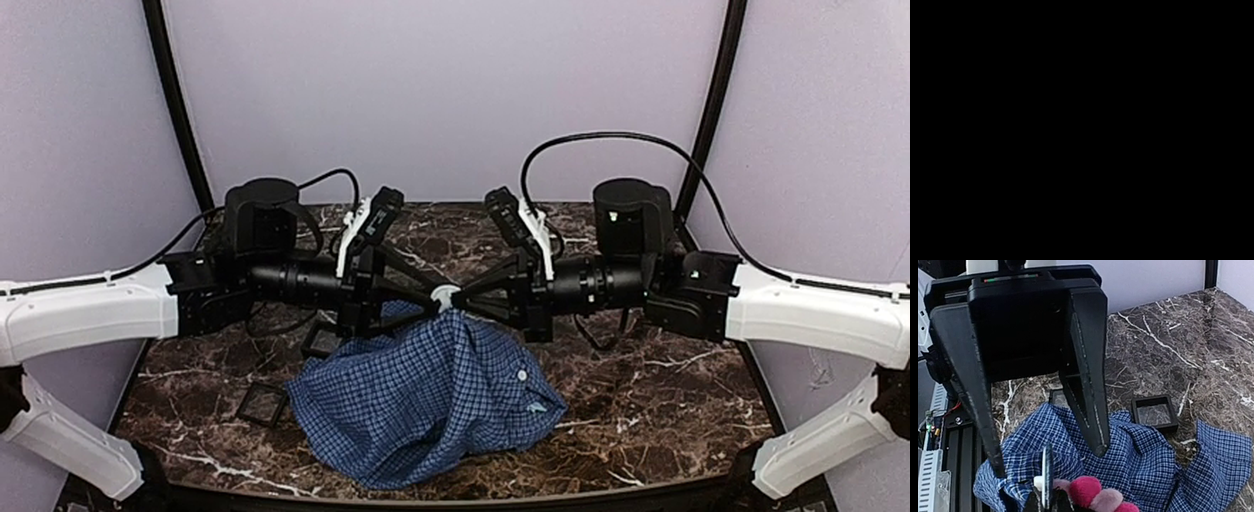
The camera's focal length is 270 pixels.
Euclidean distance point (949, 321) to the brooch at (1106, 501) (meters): 0.124
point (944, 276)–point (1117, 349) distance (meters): 0.438
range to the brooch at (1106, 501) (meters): 0.143
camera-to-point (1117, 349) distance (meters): 0.599
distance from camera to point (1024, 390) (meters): 0.546
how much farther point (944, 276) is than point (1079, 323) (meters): 0.080
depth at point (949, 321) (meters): 0.110
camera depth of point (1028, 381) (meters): 0.561
